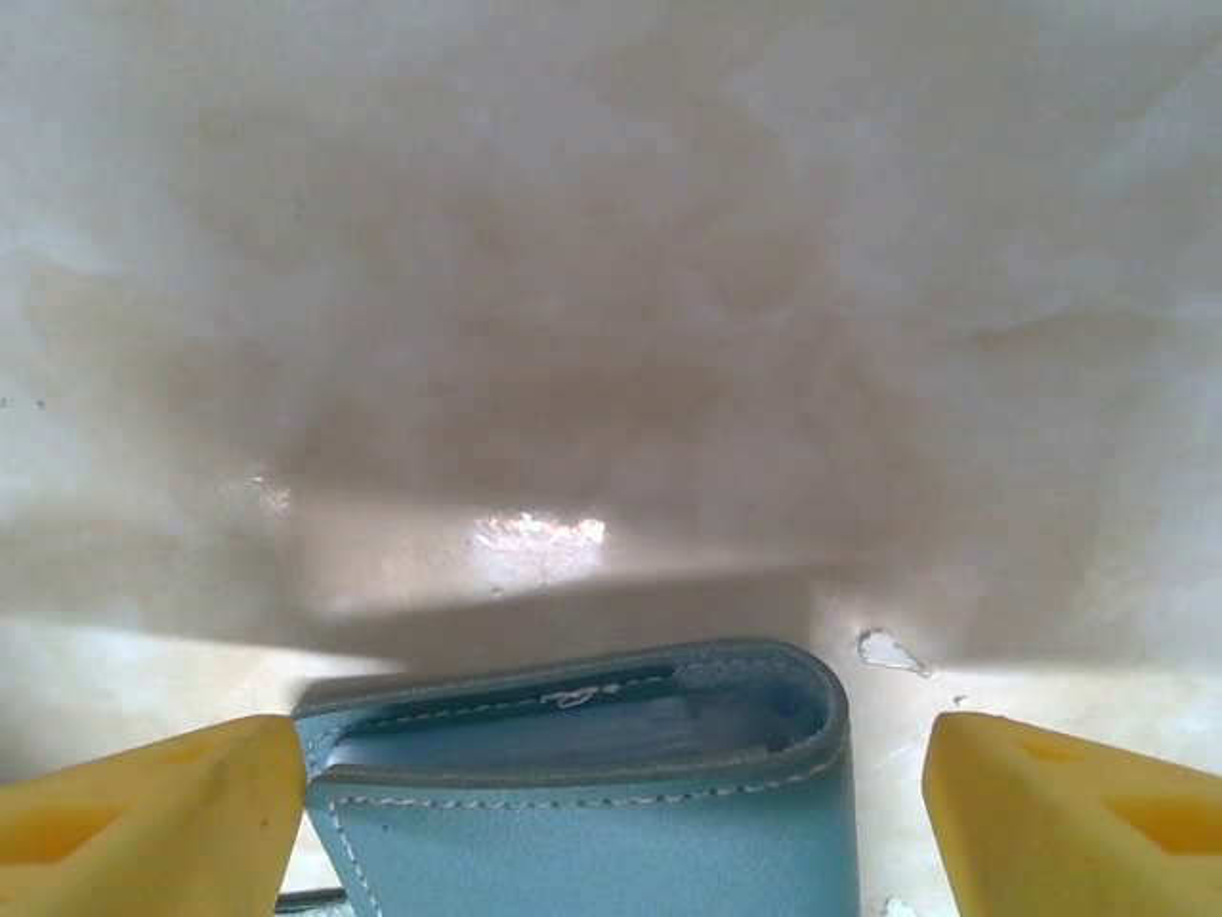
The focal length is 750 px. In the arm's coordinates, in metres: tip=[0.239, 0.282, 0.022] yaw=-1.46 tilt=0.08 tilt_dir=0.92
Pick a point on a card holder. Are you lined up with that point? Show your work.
Card holder: pixel (673, 778)
Where the gripper would land: (616, 750)
Gap right in the image ≈ 0.007 m
Gap up in the image ≈ 0.001 m
Image right, in the arm's axes = (cos(yaw), sin(yaw)) = (cos(-1.46), sin(-1.46)) = (0.111, -0.994)
Image up, in the arm's axes = (-sin(yaw), cos(yaw)) = (0.994, 0.111)
Move = gap right * image right + gap up * image up = 0.007 * (0.111, -0.994) + 0.001 * (0.994, 0.111) = (0.002, -0.007) m
New position = tip + move = (0.239, 0.282) + (0.002, -0.007) = (0.241, 0.275) m
Length of the move = sqrt(0.002^2 + (-0.007)^2) = 0.007 m
Lined up (within 0.02 m)? 0.007 < 0.02, so yes
